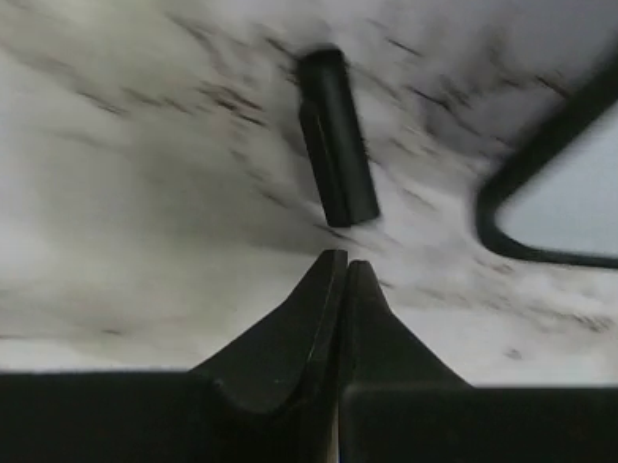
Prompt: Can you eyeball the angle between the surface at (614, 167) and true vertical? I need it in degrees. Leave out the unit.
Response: 59

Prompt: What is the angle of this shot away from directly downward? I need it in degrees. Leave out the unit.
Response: 37

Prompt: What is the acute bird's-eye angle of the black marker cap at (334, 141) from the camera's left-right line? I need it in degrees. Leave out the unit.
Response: 76

